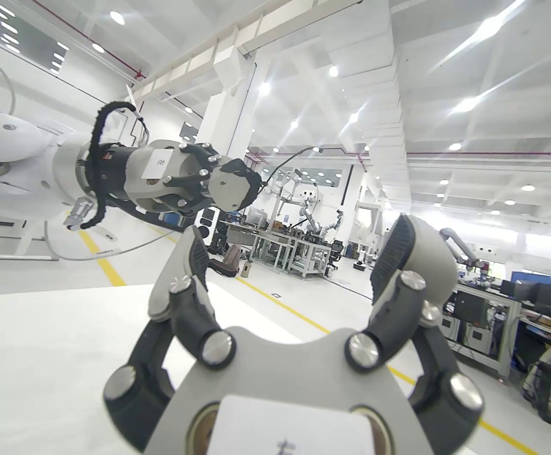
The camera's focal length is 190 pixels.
What's the distance between the point at [330, 171] and the point at [304, 326], in m? Answer in JSON. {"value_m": 5.77}
What's the distance between the point at [185, 134] and the point at [258, 234], in m? Answer in JSON. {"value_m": 4.82}
What's the distance between the point at [180, 126] and the point at [512, 308], in m? Answer in JSON. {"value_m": 8.78}
Is the distance from the camera to the point at [180, 126] smaller than the distance from the camera to the point at [258, 234]? Answer in JSON. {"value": false}
Please tell me whether the point at [304, 326] or the point at [185, 134] is farther from the camera. Answer in JSON. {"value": "point at [185, 134]"}
Please tell me the depth of the point at [334, 186] as seen from the camera. Report lengths in m. Answer in JSON. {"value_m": 6.93}
